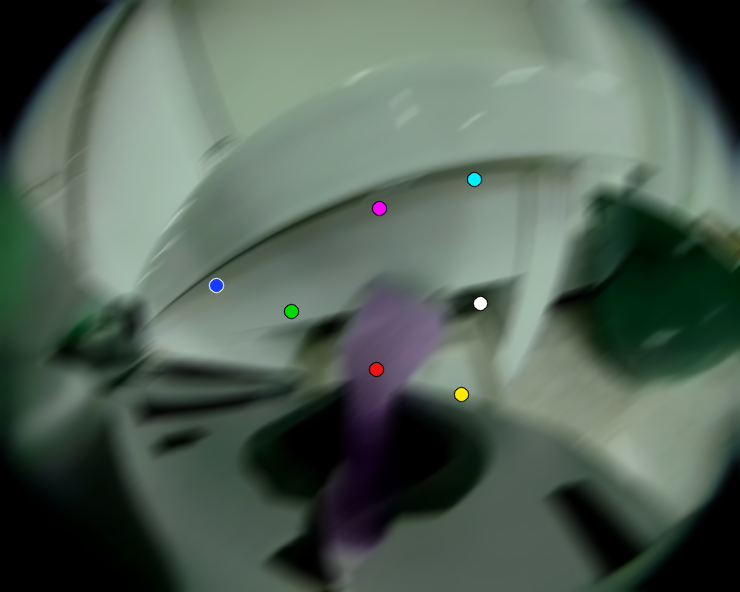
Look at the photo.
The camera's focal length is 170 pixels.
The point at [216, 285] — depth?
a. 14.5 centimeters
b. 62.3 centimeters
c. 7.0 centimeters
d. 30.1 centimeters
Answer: a
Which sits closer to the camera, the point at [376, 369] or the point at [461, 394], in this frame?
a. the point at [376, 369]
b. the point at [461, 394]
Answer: a
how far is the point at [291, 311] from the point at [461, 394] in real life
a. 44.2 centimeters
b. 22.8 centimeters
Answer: b
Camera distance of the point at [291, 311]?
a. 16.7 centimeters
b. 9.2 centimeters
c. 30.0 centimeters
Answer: a
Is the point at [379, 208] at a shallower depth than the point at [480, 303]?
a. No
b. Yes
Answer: b
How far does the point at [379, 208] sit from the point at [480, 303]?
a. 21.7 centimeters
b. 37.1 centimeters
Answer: a
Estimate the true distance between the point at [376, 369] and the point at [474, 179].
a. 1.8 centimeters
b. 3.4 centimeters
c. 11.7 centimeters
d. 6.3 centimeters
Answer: c
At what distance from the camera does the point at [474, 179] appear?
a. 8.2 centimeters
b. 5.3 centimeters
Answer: a
